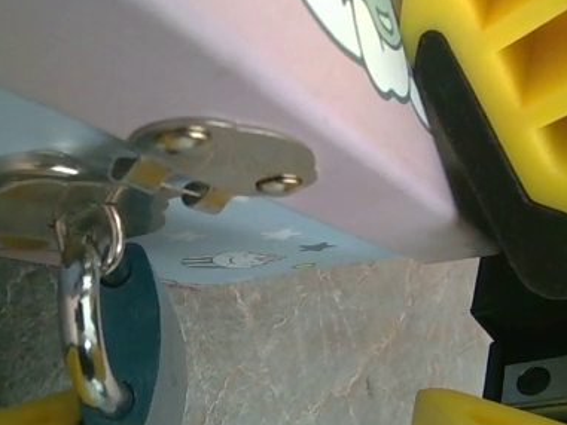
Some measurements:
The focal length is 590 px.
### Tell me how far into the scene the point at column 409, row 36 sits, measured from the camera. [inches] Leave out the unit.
2.9

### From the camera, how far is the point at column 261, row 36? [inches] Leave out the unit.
1.6

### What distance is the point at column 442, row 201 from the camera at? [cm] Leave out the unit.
7.4

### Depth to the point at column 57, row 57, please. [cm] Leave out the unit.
3.7

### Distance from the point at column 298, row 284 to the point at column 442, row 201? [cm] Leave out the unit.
12.6

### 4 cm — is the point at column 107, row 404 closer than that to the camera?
no

